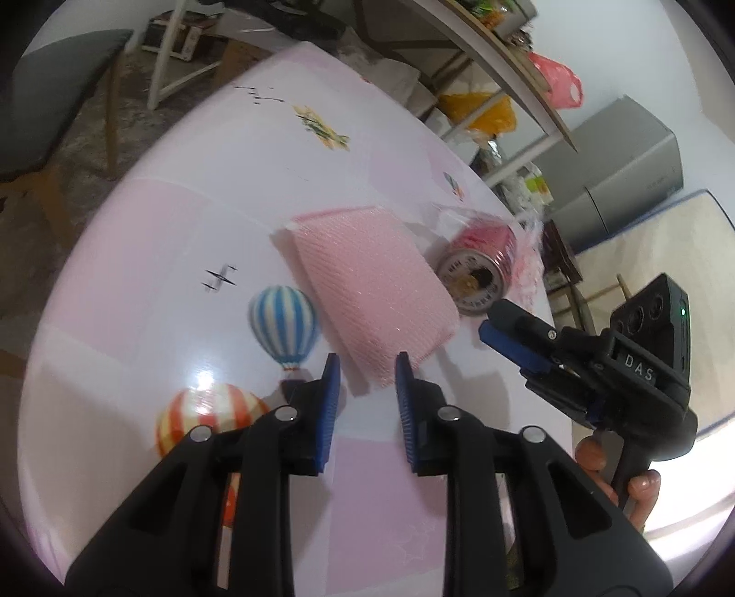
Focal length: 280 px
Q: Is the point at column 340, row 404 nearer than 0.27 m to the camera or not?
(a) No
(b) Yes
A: b
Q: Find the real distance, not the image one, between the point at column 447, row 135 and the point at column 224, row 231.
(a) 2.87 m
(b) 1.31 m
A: b
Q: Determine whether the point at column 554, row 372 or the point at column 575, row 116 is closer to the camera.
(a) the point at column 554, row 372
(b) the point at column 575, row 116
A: a
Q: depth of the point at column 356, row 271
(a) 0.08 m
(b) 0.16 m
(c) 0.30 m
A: b
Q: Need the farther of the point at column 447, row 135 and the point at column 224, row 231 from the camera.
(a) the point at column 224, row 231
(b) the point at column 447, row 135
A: b
